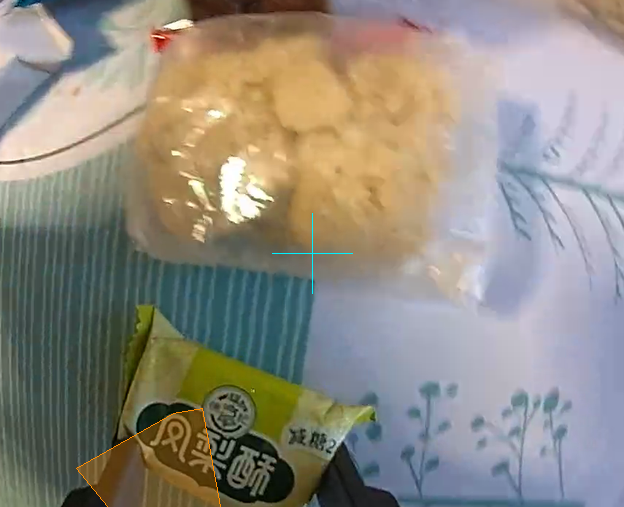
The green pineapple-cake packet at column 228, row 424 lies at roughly 105 mm from the camera.
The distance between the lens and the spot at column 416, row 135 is 98 mm.
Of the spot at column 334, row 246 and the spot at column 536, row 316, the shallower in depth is the spot at column 334, row 246.
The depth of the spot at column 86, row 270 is 136 mm.
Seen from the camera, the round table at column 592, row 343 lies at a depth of 121 mm.
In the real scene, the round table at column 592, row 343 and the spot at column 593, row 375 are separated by 10 mm, point to point.
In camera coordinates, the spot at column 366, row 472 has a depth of 128 mm.
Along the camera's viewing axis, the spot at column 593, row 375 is 121 mm out.
